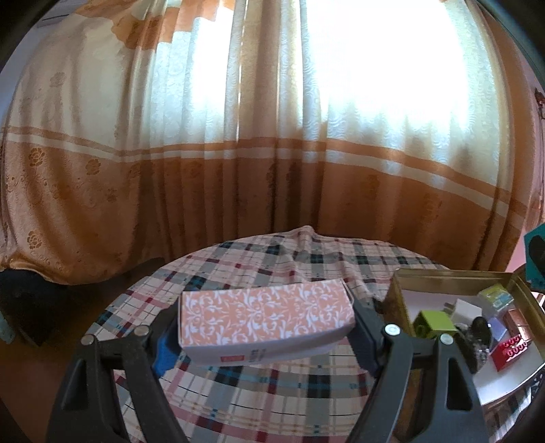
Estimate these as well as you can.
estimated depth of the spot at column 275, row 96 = 0.530 m
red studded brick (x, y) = red studded brick not visible
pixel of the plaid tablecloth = column 273, row 392
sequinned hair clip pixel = no sequinned hair clip in view
